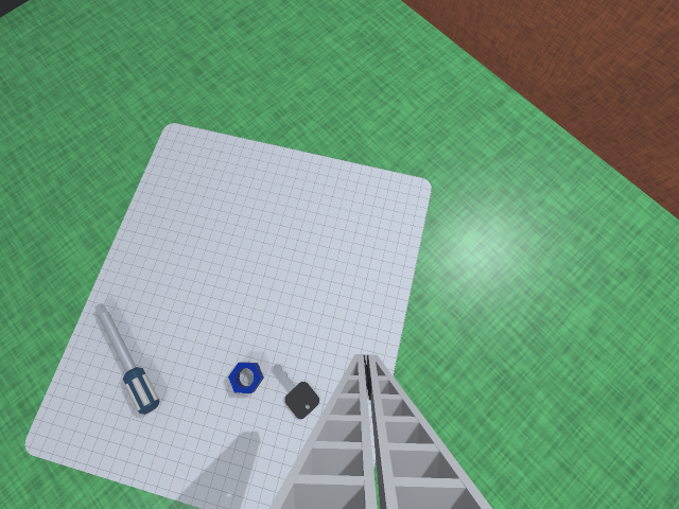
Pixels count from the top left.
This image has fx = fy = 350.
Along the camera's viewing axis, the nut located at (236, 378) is 31 centimeters out.
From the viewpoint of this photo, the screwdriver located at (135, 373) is 31 centimeters away.
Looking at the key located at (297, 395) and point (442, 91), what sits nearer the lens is the key located at (297, 395).
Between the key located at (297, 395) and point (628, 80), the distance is 49 centimeters.
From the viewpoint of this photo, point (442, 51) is 42 centimeters away.
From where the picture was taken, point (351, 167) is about 38 centimeters away.
